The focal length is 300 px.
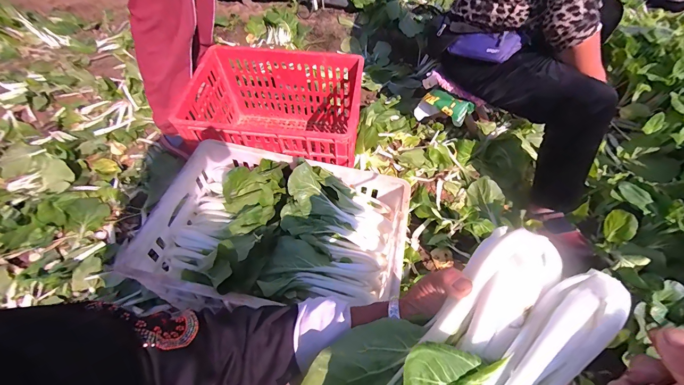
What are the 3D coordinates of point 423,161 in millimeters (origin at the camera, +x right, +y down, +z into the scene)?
(299, -113, 1120)

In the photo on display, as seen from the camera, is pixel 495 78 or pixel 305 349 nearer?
pixel 305 349

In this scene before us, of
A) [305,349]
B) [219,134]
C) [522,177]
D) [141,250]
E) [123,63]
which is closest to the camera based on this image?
[305,349]

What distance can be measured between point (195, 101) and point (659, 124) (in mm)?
1545

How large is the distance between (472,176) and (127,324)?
3.576 ft

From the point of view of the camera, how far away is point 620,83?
1.377 m

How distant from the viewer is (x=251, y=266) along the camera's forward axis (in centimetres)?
52.6

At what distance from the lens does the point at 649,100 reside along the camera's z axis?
50.81 inches

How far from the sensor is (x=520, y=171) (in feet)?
3.360

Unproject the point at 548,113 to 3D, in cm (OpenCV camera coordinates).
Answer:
(58.6, -22.6, 86.2)

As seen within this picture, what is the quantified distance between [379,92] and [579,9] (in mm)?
776

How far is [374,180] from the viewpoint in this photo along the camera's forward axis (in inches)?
27.29

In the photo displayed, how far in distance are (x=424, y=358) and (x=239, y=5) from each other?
2.110 m

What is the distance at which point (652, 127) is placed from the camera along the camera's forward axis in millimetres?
1056

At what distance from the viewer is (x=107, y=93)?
1167 millimetres

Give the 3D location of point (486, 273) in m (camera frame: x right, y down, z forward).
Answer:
(0.119, 0.066, 0.249)

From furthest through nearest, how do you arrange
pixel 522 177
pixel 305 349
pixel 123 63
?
pixel 123 63 → pixel 522 177 → pixel 305 349

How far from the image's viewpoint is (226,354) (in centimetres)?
27.9

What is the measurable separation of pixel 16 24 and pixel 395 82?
5.137ft

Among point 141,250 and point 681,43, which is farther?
point 681,43

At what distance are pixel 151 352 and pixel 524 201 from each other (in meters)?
1.137

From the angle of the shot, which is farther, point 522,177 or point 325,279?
point 522,177

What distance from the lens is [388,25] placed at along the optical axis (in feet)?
5.566
